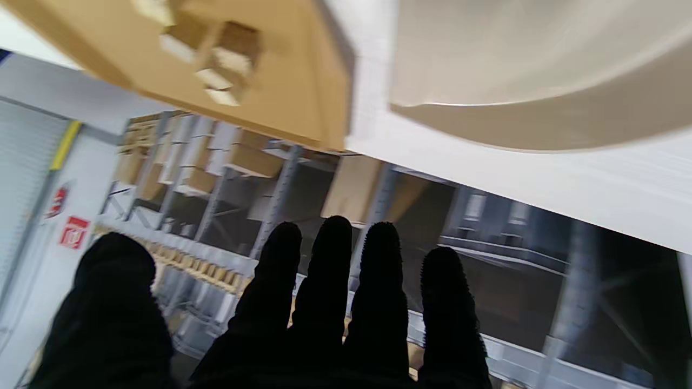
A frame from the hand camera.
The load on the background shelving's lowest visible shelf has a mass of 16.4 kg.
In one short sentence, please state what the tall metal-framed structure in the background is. It is a storage rack.
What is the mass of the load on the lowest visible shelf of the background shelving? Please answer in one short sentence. The load has a mass of 16.4 kg.
Length of the straight line joining the point near column 513, row 64 and pixel column 618, row 48? around 5.9 cm
Which of pixel column 471, row 203 and the point near column 513, row 64 is at the greater distance from the camera? pixel column 471, row 203
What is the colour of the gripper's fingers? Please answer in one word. Black
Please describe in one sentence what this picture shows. The picture shows a tilted, slightly blurred view past dark gripper fingers of a white surface holding a tan tray with small blocks and a pale rounded container, with storage shelving in the background.
Give an estimate of the distance between pixel column 342, row 36 and pixel column 439, row 56. around 8.2 cm
